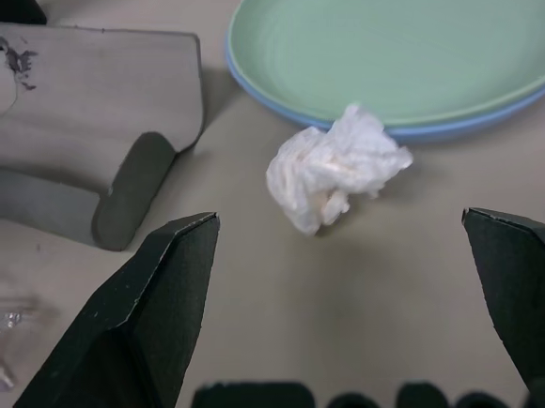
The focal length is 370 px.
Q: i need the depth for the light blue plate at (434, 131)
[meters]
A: 0.145
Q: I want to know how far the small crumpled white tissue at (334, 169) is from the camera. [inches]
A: 5.5
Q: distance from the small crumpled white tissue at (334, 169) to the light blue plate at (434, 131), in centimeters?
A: 4.3
